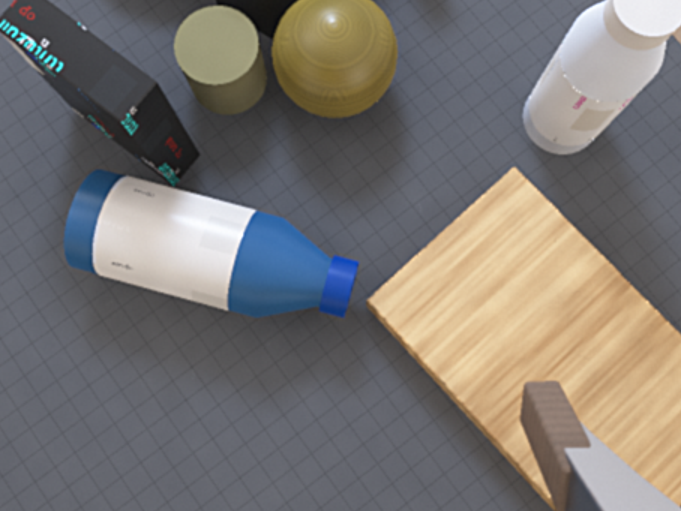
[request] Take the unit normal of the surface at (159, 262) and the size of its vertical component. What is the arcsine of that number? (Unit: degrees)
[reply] 55°
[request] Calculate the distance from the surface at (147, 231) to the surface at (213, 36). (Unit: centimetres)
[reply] 11.0 cm
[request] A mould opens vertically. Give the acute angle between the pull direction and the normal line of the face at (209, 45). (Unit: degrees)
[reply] 0°
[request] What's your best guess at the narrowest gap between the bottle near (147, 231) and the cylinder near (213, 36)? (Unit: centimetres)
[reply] 5.5 cm
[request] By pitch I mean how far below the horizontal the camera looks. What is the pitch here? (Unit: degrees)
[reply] 80°
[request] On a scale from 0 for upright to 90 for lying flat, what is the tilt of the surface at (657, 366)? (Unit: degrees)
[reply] 90°
